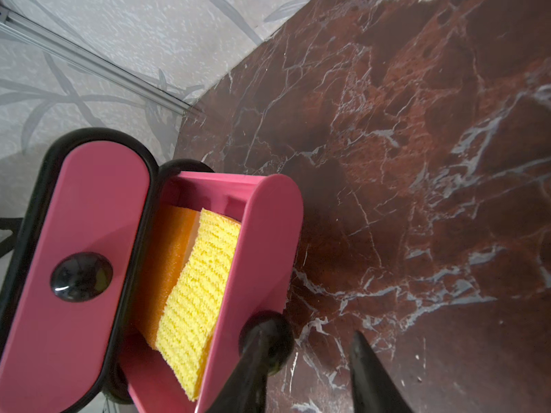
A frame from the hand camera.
Operator: To put the black knob at pixel (83, 274) on the opposite side of the yellow sponge at pixel (188, 320) in the camera's view, should it be moved right or left?
A) right
B) left
Robot: A
Operator: Gripper shoves the yellow sponge at pixel (188, 320) sideways, camera view: which way does it go, left or right?
A) right
B) left
Robot: B
Operator: Reading the camera's view from left to right, is the gripper reached before the black knob at pixel (83, 274)?
A) yes
B) no
Robot: B
